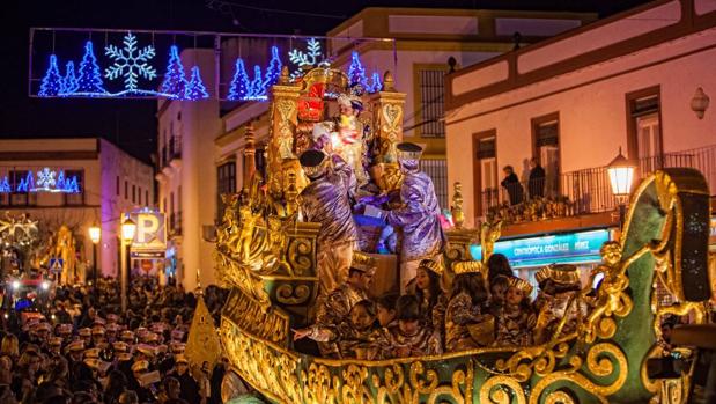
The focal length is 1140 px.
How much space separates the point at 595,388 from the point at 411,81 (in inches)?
1083

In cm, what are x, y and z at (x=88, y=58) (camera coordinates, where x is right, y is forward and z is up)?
(-508, 2145, 270)

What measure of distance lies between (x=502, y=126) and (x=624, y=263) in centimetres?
2242

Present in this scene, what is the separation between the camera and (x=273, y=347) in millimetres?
9164

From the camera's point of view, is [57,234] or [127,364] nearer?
[127,364]

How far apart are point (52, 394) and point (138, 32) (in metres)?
14.2

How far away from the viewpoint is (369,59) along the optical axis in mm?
31625

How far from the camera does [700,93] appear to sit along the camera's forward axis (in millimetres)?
21266

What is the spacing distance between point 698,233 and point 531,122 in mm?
21669

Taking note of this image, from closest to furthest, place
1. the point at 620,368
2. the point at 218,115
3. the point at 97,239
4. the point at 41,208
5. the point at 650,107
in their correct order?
the point at 620,368, the point at 650,107, the point at 97,239, the point at 218,115, the point at 41,208

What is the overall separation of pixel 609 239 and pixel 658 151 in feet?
6.62

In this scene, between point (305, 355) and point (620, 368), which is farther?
point (305, 355)

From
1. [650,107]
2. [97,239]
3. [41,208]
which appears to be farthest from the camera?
[41,208]

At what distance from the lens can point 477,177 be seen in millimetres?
28906

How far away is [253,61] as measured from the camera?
26.5m

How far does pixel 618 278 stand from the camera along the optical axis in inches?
212

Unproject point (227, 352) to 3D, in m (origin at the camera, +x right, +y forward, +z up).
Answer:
(-1.30, 11.31, -1.49)

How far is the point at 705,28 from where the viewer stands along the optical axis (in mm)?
21234

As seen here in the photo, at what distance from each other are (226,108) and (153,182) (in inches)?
1144

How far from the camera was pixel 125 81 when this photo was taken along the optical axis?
22.1m

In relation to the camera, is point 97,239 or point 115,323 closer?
point 115,323

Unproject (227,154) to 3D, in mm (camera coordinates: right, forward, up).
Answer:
(-5359, 46688, 1944)

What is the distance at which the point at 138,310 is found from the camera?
2711 cm
